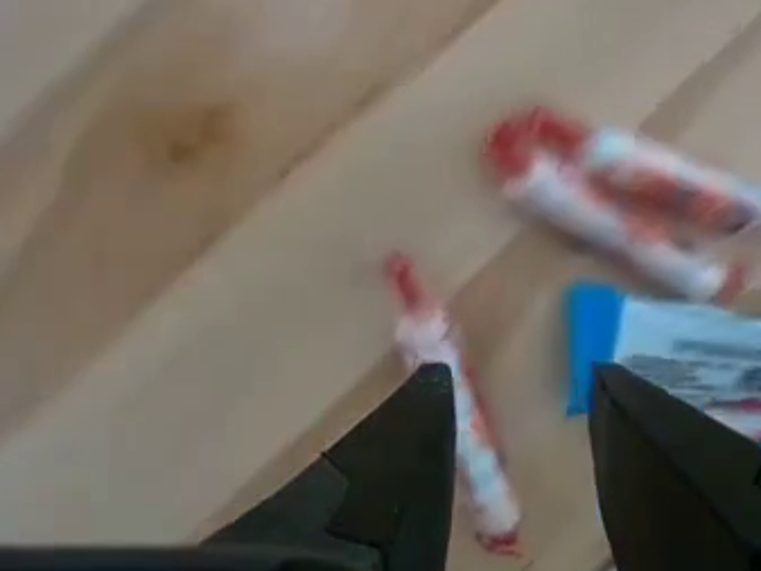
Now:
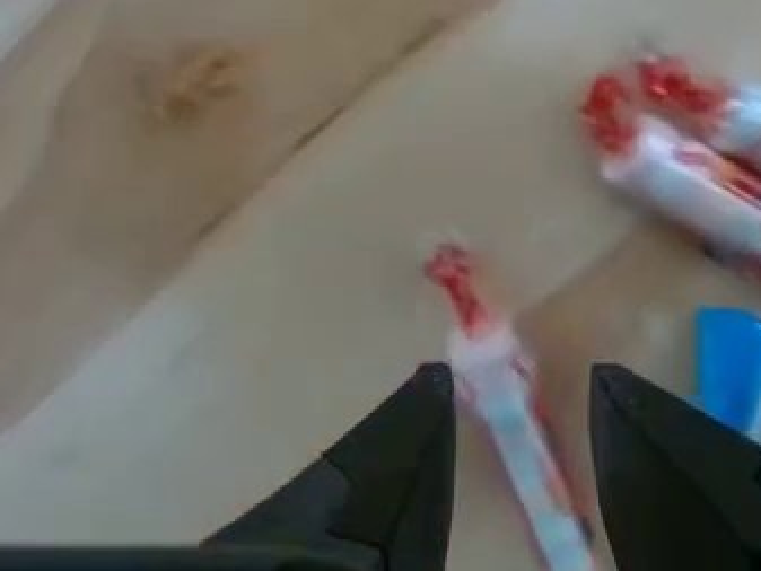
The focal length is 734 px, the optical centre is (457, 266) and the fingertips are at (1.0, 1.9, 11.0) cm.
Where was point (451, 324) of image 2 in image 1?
[398, 309]
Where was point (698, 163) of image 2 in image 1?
[572, 182]
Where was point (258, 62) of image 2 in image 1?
[244, 117]
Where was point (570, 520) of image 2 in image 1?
[490, 452]
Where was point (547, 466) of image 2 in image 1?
[473, 411]
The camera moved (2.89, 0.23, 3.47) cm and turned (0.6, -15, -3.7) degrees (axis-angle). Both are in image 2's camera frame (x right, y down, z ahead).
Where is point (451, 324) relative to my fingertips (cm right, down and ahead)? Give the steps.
Match in image 1: (398, 309)
Lens distortion: small
Corrected for the turn = (398, 309) rotated by (-0.6, 15, 3.7) degrees = (589, 320)
Disparity in x = 589 - 451 = 138 px
Pixels from centre = 589 - 457 = 132 px
Depth = (focal length * move right - pixels from centre * move ahead) / disparity = (734 * 2.89 - 132 * 3.47) / 138 = (2121.26 - 458.04) / 138 = 1663.22 / 138 = 12.1 cm
Right of the camera = (x - centre x) * depth / focal length = (451 - 457) * 12.1 / 734 = -0.1 cm
Down from the camera = (y - centre y) * depth / focal length = (324 - 266) * 12.1 / 734 = 1.0 cm
From the fingertips = (right, down, depth) - fingertips = (-0.1, 1.0, 12.1) - (1.0, 1.9, 11.0) = (-1.1, -0.9, 1.1) cm
Is that point where the fingertips would close? maybe
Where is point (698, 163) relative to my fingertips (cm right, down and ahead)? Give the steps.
Match in image 1: (572, 182)
Lens distortion: small
Corrected for the turn = (572, 182) rotated by (-0.6, 15, 3.7) degrees = (788, 198)
Disparity in x = 788 - 698 = 90 px
Pixels from centre = 788 - 457 = 331 px
Depth = (focal length * move right - pixels from centre * move ahead) / disparity = (734 * 2.89 - 331 * 3.47) / 90 = (2121.26 - 1148.57) / 90 = 972.69 / 90 = 10.8 cm
Right of the camera = (x - centre x) * depth / focal length = (698 - 457) * 10.8 / 734 = 3.5 cm
Down from the camera = (y - centre y) * depth / focal length = (163 - 266) * 10.8 / 734 = -1.5 cm
From the fingertips = (right, down, depth) - fingertips = (3.5, -1.5, 10.8) - (1.0, 1.9, 11.0) = (2.5, -3.4, -0.2) cm
Is that point where the fingertips would close? no
